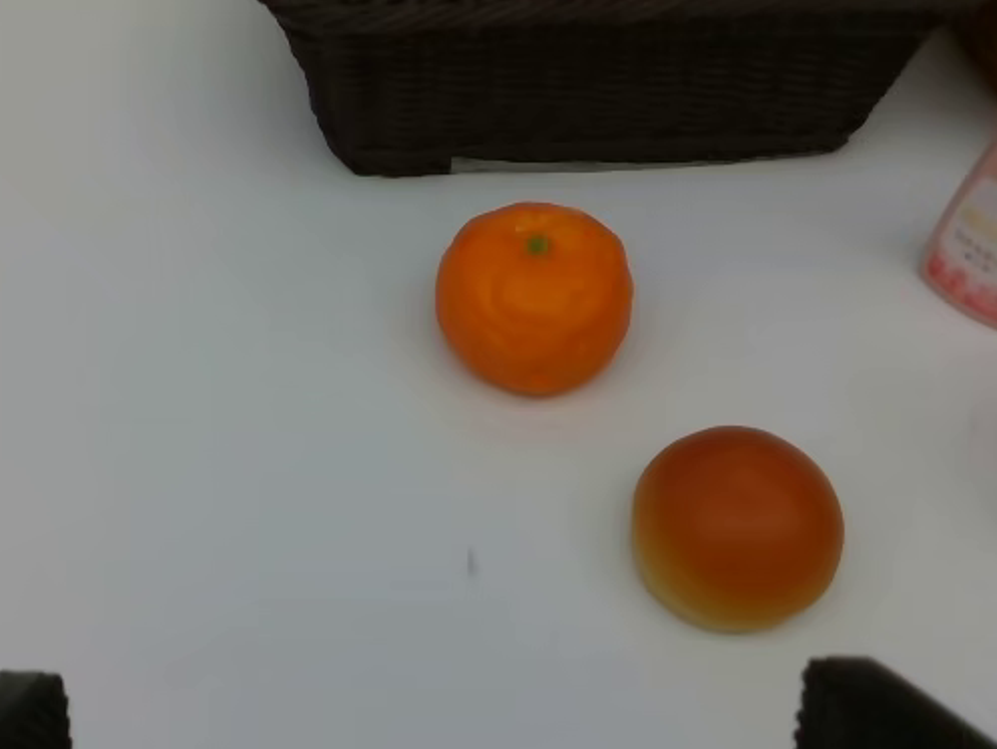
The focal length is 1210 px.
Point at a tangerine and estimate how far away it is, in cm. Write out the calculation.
Position in the image: (532, 298)
Edges: (436, 300), (632, 300)
Size in pixels = 632 - 436 = 196 px
Real size ≈ 6.8 cm
Depth = focal length * real size / size in pixels = 1210 * 6.8 / 196 = 42.0 cm
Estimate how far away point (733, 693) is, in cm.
36.9
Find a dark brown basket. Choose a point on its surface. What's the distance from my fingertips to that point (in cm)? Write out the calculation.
Where the fingertips would meet: pixel (431, 704), depth ≈ 12.4 cm
Dark brown basket: pixel (608, 39), depth ≈ 44.3 cm
Ahead = object depth - fingertip depth = 44.3 - 12.4 = 31.9 cm
Right of the fingertips ≈ 7.3 cm
Down from the fingertips ≈ -16.3 cm
Distance = sqrt(ahead^2 + right^2 + down^2) = sqrt(31.9^2 + 7.3^2 + (-16.3)^2) = 36.6 cm
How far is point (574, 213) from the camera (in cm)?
43.8
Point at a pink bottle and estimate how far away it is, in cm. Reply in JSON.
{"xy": [979, 241], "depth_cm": 43.7}
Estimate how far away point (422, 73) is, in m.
0.453
